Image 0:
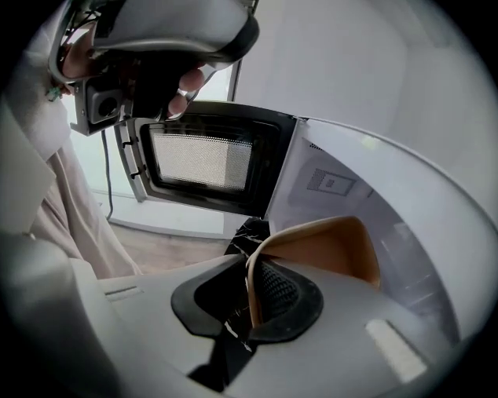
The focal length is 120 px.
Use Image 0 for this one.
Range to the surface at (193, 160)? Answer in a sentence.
In camera coordinates, the surface at (193, 160) has a depth of 23 centimeters.
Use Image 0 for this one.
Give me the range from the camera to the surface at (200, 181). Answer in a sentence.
The distance between the lens and the surface at (200, 181) is 26 centimeters.
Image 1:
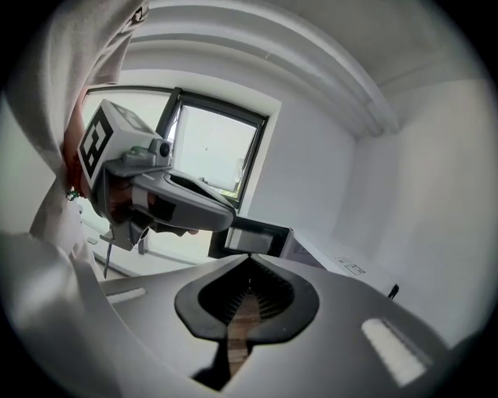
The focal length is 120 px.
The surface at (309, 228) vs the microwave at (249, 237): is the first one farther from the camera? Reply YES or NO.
YES
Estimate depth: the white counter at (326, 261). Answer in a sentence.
Measured from the camera, the white counter at (326, 261) is 29 centimeters away.
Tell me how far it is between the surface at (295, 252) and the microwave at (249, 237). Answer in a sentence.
From the surface at (295, 252) to the microwave at (249, 237) it is 27 centimeters.
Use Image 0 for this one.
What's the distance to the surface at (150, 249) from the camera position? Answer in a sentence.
The image puts the surface at (150, 249) at a depth of 81 centimeters.
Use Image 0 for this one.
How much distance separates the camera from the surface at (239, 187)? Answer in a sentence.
The surface at (239, 187) has a depth from the camera of 27 centimeters.
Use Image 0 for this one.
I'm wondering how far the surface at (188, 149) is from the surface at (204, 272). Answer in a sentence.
The segment joining the surface at (204, 272) and the surface at (188, 149) has a length of 23 centimeters.
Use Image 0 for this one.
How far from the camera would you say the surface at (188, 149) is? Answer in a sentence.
The distance from the camera to the surface at (188, 149) is 22 centimeters.
